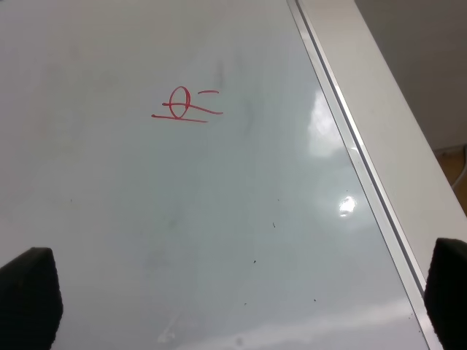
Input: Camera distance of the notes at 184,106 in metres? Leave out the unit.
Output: 0.486
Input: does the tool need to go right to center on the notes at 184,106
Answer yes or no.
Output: No.
